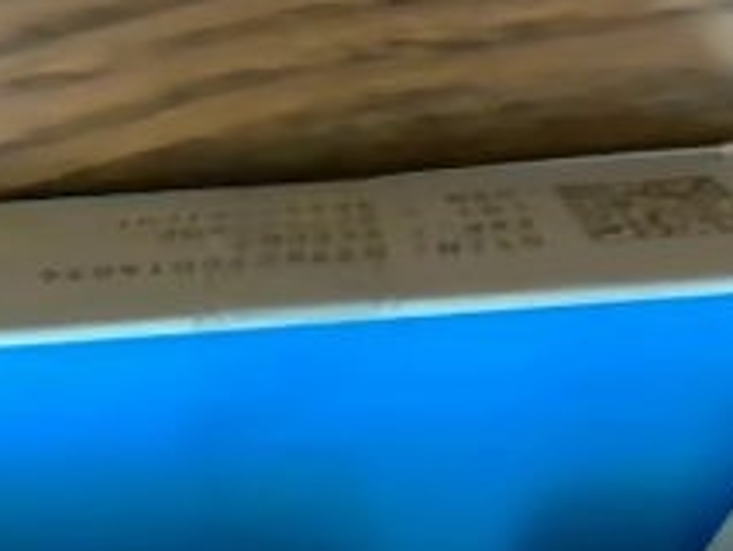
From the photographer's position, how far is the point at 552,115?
0.300ft

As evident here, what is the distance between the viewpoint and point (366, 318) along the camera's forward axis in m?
0.064

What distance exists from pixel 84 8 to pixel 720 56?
4.9 cm

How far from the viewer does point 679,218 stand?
75mm

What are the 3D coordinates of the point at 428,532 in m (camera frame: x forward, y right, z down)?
(0.069, 0.004, 0.016)

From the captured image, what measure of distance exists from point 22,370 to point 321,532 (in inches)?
0.82

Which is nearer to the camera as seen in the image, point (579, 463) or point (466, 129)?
point (579, 463)

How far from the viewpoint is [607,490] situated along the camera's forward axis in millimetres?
69

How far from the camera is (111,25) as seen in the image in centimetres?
8.5

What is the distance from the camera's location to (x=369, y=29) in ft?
0.286

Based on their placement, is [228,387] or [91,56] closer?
[228,387]

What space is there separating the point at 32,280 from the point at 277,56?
0.028 m

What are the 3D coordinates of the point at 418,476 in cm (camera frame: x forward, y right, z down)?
(6.8, 0.3, 1.2)

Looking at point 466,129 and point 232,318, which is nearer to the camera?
point 232,318

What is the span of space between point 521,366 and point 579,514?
0.011 metres

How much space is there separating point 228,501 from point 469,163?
3.7cm

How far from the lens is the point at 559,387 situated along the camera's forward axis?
66 mm

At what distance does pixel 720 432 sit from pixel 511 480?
0.041 feet

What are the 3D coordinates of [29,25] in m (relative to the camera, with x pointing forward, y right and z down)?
(0.084, -0.026, -0.019)

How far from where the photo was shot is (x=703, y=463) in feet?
0.226

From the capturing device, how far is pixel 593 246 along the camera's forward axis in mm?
71
